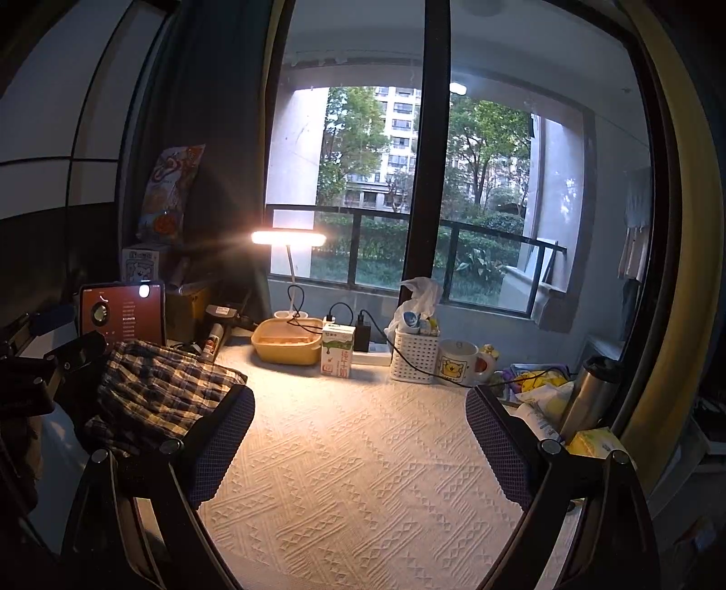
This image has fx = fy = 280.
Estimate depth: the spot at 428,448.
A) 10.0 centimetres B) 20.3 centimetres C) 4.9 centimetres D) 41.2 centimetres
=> D)
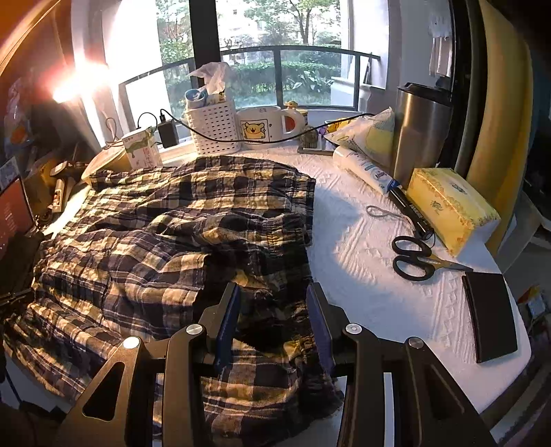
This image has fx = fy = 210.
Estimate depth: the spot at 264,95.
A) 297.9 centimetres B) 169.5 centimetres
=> B)
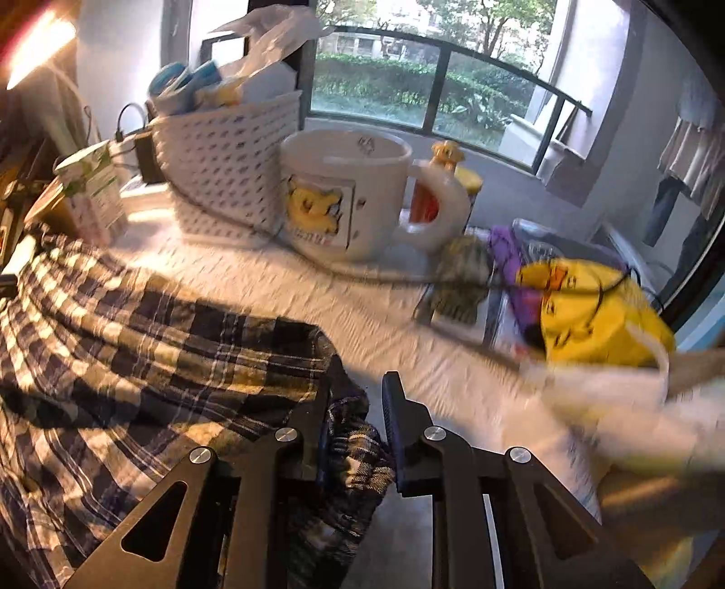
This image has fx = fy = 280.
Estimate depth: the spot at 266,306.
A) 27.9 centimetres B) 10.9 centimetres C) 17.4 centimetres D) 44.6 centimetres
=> C)
